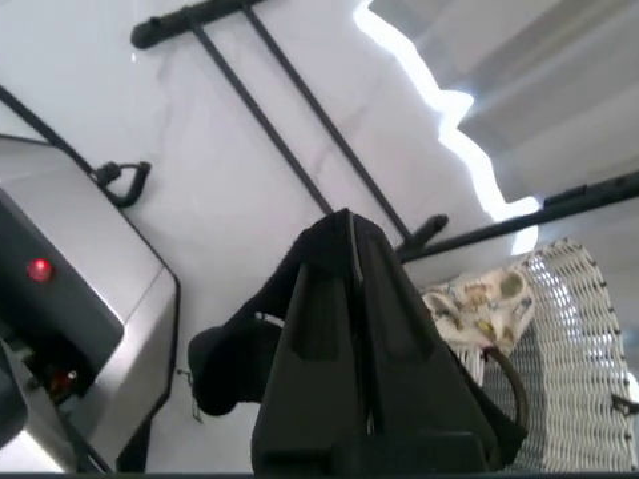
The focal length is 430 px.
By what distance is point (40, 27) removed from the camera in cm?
82.0

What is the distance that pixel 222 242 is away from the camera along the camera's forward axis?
2.913ft

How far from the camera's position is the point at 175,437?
0.786 m

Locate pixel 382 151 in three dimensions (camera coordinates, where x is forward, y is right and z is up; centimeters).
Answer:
(111.1, 16.1, 22.9)

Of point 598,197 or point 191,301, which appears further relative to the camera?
point 191,301

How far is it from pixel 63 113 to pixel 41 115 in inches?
1.44

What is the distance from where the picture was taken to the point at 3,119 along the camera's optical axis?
0.725 metres

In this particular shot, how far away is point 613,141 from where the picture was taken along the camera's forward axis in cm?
95.9

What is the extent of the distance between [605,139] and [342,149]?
0.588 meters

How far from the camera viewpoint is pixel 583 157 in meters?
1.024

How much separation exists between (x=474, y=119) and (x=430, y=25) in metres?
0.271

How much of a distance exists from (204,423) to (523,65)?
1.063 m

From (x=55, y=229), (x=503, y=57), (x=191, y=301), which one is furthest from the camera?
(x=503, y=57)

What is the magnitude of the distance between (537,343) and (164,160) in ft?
2.613

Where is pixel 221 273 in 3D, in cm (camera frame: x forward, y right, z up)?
(87.4, -20.1, -6.8)

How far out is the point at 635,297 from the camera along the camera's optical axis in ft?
3.707

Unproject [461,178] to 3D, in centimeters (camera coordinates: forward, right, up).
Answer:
(119.5, 39.0, 16.8)

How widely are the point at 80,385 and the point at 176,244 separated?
0.346m

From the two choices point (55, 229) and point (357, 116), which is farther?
point (357, 116)

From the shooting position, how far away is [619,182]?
0.564m

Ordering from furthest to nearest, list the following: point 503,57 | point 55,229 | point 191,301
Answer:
point 503,57, point 191,301, point 55,229

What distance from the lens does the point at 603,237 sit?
1.094 meters

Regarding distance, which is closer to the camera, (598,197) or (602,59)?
(598,197)
